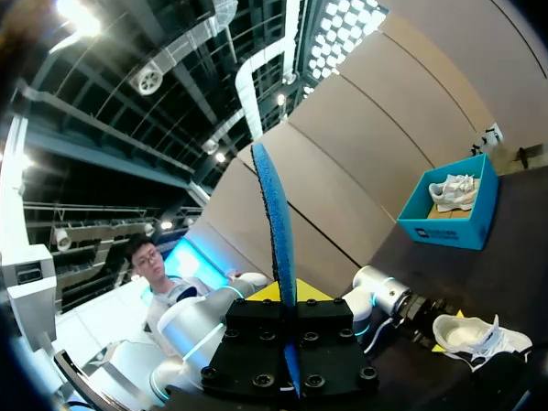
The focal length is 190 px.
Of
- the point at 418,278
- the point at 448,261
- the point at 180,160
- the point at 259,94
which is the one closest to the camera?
the point at 448,261

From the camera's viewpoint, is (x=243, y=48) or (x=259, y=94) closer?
(x=243, y=48)

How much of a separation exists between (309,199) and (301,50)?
6390 millimetres

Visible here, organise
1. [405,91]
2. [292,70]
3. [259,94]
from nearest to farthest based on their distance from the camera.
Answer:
[405,91], [292,70], [259,94]

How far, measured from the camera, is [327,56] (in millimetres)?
4706

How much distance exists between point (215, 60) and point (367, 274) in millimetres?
6875

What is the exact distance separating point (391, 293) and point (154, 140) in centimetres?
725.9

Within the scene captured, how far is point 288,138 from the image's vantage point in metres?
1.840

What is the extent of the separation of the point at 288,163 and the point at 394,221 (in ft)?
4.477

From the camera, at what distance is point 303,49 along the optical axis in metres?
5.036

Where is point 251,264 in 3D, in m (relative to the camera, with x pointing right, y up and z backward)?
(-0.245, -0.630, -1.980)

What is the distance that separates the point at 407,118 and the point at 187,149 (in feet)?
23.780

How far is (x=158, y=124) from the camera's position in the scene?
5.168 meters

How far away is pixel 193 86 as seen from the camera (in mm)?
4750

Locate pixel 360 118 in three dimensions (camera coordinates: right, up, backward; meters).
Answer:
(0.879, 0.914, -1.714)

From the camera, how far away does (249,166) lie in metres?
1.642

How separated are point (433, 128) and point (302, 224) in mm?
1812

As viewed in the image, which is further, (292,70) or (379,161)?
(292,70)

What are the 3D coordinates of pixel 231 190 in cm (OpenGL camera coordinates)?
(-39.8, 13.7, -176.9)

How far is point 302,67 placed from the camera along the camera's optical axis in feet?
18.155

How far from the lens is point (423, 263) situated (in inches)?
20.66

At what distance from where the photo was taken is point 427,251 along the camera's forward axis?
1.782ft

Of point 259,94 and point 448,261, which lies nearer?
point 448,261
